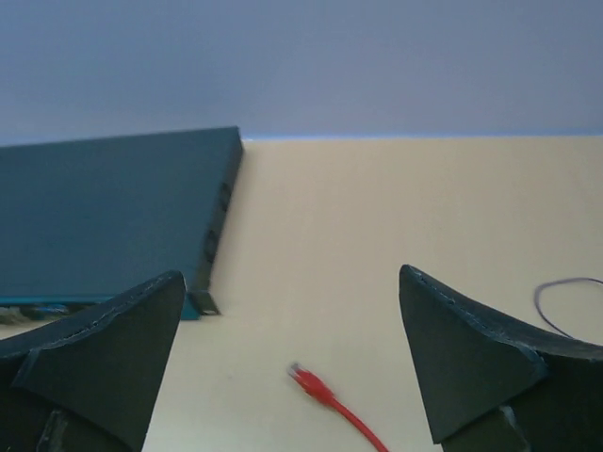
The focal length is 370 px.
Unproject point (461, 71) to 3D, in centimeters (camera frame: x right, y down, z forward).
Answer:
(20.1, -20.1, 47.2)

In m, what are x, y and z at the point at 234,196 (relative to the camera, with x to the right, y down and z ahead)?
(-0.092, -0.043, 0.493)

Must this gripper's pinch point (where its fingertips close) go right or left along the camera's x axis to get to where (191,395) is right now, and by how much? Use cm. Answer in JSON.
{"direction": "left", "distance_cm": 9.0}

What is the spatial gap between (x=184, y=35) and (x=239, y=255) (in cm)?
30.7

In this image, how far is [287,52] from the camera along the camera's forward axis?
48.6cm

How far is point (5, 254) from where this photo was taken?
0.403 m

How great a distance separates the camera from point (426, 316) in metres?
0.117

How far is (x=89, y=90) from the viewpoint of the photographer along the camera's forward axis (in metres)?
0.572

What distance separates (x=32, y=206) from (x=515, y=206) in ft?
1.909

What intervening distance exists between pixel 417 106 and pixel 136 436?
0.513 metres

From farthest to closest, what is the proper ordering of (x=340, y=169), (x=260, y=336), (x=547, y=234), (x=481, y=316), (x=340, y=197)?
(x=340, y=169), (x=340, y=197), (x=547, y=234), (x=260, y=336), (x=481, y=316)

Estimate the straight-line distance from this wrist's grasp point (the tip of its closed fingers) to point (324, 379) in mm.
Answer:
196

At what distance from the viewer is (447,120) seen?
0.524m

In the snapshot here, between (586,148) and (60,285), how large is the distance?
2.092 ft

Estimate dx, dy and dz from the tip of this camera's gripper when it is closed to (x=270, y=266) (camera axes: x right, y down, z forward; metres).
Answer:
(-0.030, 0.022, 0.253)

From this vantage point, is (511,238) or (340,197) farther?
(340,197)

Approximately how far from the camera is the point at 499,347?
0.243ft

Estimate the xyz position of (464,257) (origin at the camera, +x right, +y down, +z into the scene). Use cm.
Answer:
(16.5, 3.0, 38.1)

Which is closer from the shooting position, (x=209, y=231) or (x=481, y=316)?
(x=481, y=316)

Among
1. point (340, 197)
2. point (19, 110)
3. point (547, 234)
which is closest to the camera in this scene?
point (547, 234)

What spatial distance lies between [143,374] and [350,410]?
0.224 meters

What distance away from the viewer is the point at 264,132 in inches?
22.96

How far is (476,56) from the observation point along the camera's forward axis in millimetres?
456

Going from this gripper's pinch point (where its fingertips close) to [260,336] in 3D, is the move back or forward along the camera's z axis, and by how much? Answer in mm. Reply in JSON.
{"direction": "forward", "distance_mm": 197}

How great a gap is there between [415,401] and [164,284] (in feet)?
0.793

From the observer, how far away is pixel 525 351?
0.068 meters
